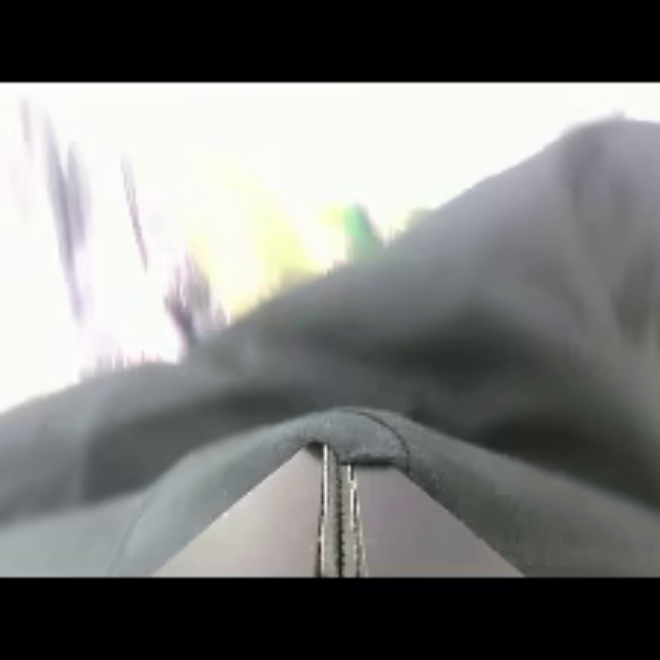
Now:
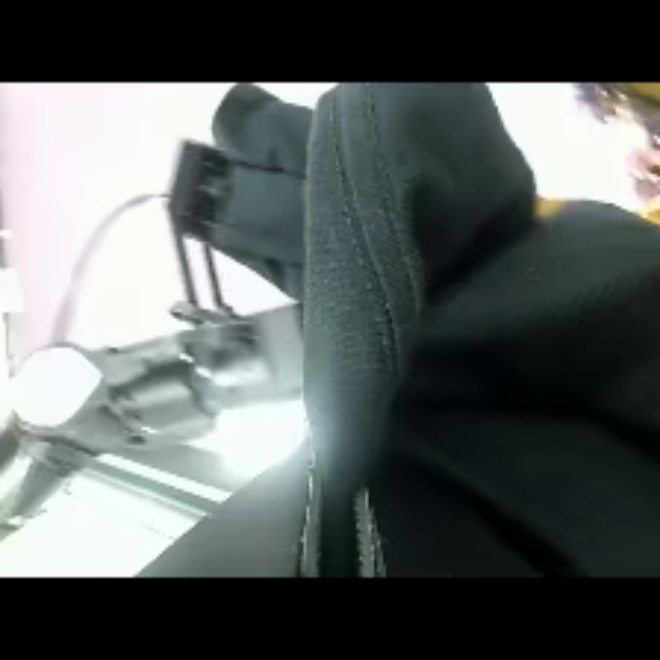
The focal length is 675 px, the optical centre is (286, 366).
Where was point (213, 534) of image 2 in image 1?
on the gripper
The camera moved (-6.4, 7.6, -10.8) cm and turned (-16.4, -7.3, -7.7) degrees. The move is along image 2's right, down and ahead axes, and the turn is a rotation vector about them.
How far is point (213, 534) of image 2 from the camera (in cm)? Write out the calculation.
In image 1: it moves with the camera, so can't triangulate
Depth ≈ 11.8 cm
